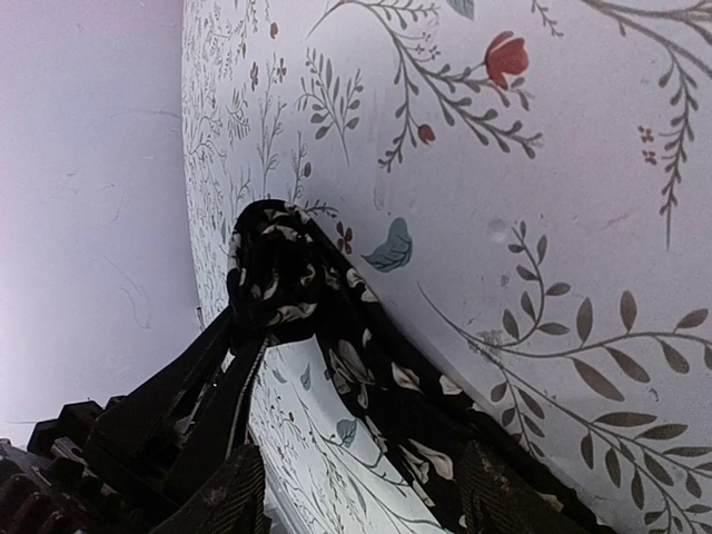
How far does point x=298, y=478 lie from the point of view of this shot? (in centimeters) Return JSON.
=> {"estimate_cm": 29.0}
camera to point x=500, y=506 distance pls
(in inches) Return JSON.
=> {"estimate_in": 2.5}
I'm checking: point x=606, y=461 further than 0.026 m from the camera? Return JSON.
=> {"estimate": true}
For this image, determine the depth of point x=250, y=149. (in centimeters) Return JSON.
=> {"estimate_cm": 22.5}
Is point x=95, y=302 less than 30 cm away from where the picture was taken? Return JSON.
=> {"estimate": false}
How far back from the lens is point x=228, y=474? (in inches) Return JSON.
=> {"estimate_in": 2.9}
